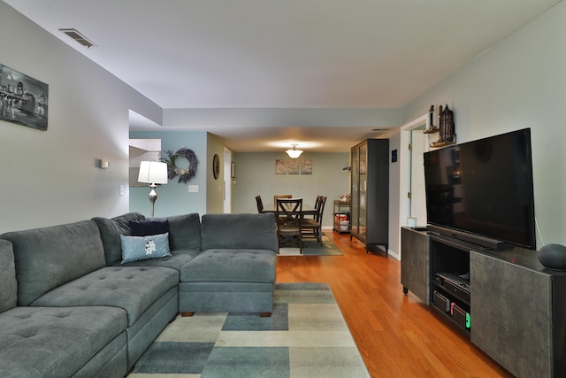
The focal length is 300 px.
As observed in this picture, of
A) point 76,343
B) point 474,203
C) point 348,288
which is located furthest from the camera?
point 348,288

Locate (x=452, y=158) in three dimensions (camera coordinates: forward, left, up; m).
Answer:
(2.56, -1.45, 0.27)

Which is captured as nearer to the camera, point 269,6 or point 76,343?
point 76,343

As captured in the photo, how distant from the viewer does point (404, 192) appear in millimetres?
4516

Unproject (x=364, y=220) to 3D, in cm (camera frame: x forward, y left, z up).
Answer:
(538, -147, -57)

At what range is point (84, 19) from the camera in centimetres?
221

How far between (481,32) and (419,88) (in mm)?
1377

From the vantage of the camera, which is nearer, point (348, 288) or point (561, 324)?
point (561, 324)

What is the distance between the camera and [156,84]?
361 cm

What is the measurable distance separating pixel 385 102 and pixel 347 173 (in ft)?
13.6

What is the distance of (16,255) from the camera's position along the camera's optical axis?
187 cm

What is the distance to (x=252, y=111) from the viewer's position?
15.3 ft

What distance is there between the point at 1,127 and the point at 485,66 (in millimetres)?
3795

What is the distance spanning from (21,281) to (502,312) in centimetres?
295

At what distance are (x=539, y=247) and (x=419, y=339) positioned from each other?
3.55 feet

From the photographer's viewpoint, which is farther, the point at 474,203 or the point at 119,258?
the point at 119,258

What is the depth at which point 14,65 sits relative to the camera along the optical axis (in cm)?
211

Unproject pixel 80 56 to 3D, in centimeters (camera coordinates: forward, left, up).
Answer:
(278, 189, 123)

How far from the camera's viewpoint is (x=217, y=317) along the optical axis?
2613mm

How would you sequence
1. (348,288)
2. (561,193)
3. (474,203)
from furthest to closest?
(348,288)
(474,203)
(561,193)

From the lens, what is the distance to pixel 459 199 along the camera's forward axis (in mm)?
2500

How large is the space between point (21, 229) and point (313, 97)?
3372 millimetres

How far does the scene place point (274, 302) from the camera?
116 inches
